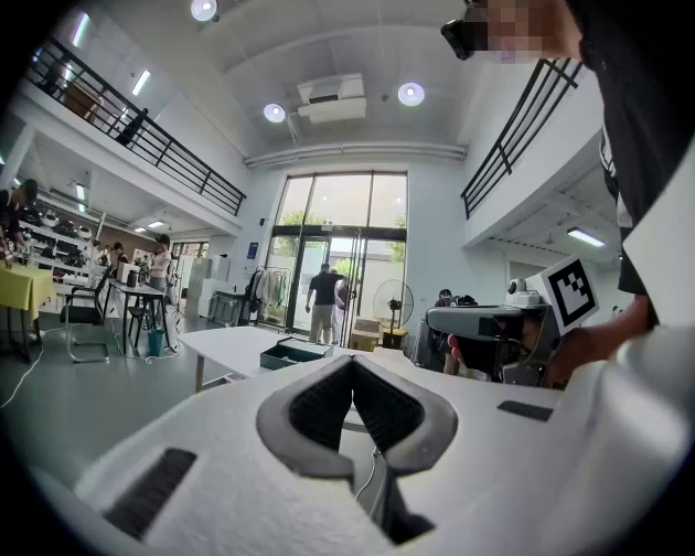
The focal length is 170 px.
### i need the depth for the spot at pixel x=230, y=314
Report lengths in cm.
341.8 cm

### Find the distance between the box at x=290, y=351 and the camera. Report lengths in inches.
28.6 in

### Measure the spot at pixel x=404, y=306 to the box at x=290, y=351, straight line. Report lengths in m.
2.218 m

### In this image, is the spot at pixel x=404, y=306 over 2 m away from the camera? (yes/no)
yes

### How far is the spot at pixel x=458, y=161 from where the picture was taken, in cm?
340.9 cm

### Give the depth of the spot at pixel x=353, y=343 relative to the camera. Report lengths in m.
2.796 m

